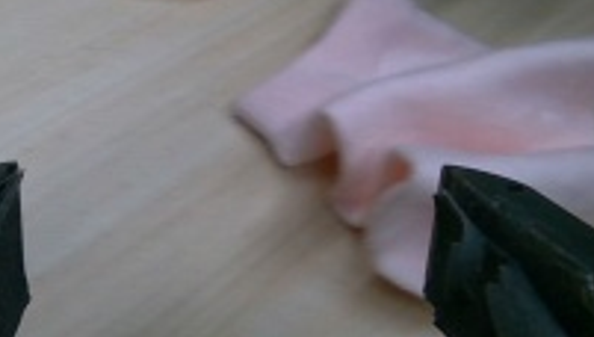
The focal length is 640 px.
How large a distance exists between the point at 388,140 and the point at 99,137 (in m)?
0.071

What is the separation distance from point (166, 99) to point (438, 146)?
70mm

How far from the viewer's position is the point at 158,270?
14.1 cm

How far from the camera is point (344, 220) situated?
6.58 inches

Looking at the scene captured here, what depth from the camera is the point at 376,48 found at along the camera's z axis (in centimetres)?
19.2

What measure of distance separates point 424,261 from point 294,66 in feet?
0.208

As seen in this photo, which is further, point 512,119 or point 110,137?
point 512,119

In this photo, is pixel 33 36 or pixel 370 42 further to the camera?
pixel 370 42

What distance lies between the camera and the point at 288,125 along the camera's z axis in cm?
16.7

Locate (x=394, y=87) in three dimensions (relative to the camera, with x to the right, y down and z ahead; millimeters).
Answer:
(23, -20, 169)

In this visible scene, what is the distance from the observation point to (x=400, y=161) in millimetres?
160

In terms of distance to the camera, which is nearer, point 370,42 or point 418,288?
point 418,288

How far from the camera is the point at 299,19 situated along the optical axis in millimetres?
198

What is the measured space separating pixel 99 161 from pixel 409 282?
7.8 cm

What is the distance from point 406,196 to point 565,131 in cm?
6.0

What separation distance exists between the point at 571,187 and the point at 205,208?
0.090 m

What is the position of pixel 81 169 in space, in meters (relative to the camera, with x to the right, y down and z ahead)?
(-0.051, 0.000, 0.146)

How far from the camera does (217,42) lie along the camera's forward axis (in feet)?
0.596

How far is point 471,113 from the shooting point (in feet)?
0.575

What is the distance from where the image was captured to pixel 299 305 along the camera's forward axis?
0.493ft

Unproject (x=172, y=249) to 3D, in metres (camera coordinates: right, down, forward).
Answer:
(-0.029, 0.019, 0.145)
